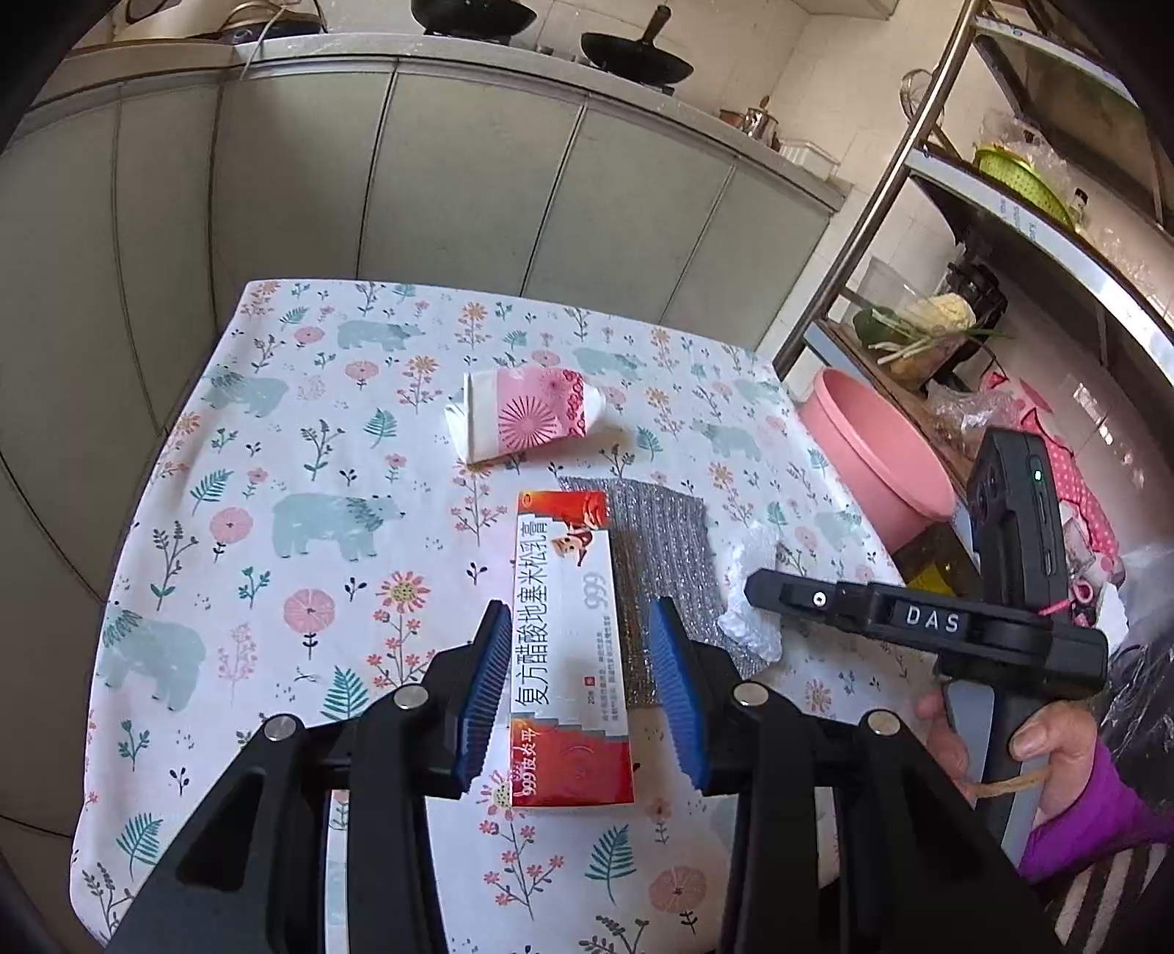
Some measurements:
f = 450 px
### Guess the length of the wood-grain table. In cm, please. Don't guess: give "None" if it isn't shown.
None

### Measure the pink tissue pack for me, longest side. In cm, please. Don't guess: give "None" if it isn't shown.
9.3

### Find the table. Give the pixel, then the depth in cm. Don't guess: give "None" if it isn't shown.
[294, 515], 18.2 centimetres

